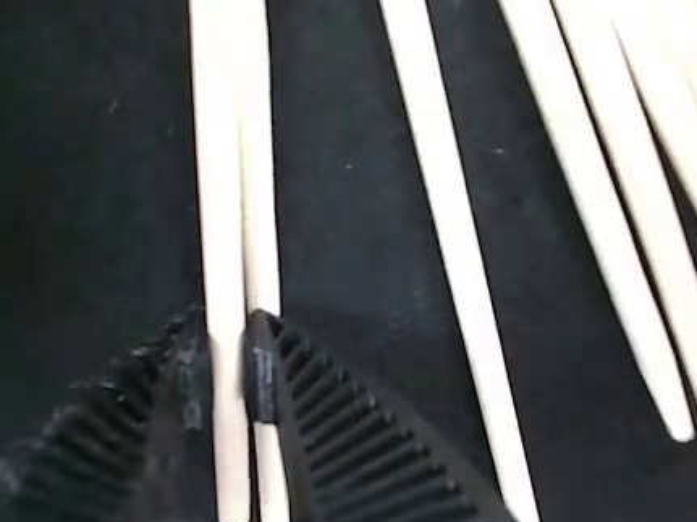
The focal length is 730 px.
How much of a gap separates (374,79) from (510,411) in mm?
67

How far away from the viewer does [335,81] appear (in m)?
0.108

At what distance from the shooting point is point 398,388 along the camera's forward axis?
134mm

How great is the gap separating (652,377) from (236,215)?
0.263 ft

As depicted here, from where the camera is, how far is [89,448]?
9.3 centimetres

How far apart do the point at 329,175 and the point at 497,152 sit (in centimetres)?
2.6

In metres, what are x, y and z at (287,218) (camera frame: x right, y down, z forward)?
(-0.010, -0.007, 0.117)

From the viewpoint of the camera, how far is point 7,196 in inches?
4.41

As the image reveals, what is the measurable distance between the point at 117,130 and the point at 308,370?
1.83 inches

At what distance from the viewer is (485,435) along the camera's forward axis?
14.1 centimetres

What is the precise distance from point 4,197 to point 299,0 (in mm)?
55

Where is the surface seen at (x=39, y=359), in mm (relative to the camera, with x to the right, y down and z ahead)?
(-54, 17, 126)

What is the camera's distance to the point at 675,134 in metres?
0.116

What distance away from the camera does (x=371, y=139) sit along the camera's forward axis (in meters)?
0.112

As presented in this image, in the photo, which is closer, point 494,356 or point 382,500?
point 382,500

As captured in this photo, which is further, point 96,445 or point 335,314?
point 335,314

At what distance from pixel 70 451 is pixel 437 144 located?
2.69 inches

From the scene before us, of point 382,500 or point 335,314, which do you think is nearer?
point 382,500

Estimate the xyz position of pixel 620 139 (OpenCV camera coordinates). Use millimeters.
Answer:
(42, -19, 116)

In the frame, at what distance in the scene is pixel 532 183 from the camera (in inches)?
4.63

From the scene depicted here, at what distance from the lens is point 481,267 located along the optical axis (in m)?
0.124
